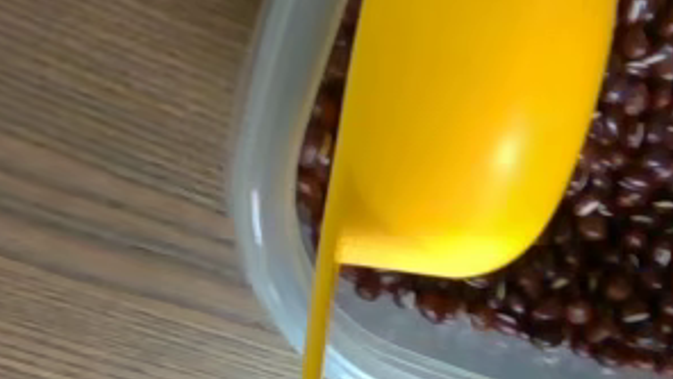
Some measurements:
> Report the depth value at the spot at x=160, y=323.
18.9 centimeters, roughly.
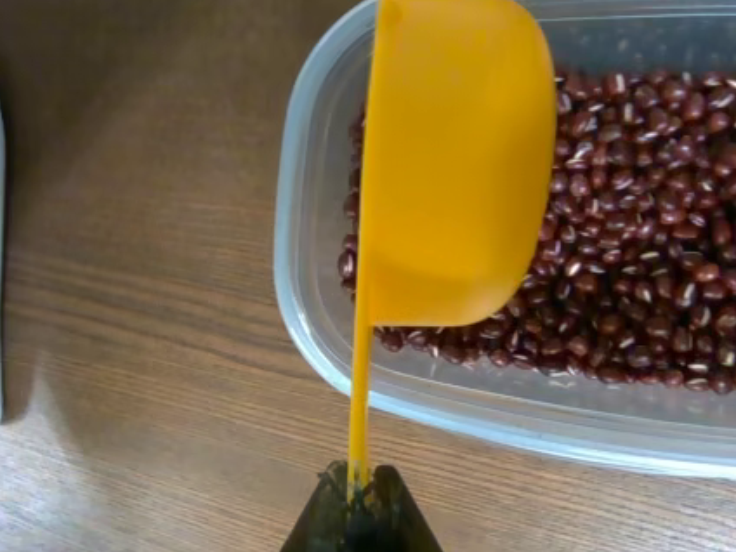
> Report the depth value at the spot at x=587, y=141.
16.8 centimeters, roughly.
